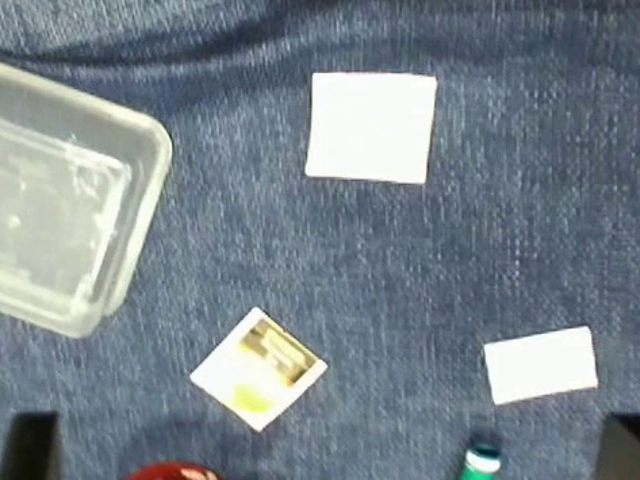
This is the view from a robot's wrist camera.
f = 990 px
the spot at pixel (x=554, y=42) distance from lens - 54.7 centimeters
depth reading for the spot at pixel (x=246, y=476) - 64.4 centimeters
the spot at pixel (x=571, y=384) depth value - 62.0 centimeters
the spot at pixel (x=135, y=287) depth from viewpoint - 60.3 centimeters
